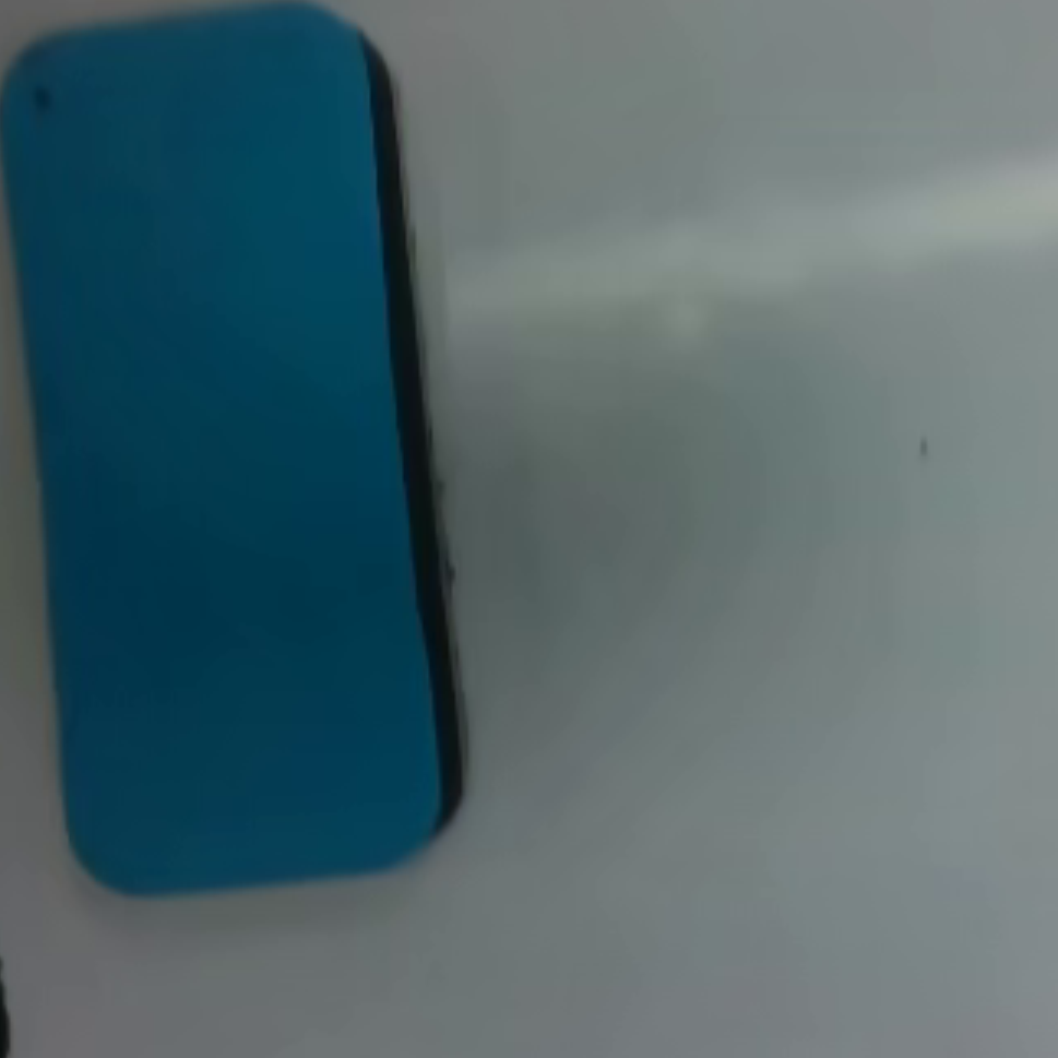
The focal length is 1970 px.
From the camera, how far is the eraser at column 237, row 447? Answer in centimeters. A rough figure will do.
26
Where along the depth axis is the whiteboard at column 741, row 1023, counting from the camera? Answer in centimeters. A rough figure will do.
25
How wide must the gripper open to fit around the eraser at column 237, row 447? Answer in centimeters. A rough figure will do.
5
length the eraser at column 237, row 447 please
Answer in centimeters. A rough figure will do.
11
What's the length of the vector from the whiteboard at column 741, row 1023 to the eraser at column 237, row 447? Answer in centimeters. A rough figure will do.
10
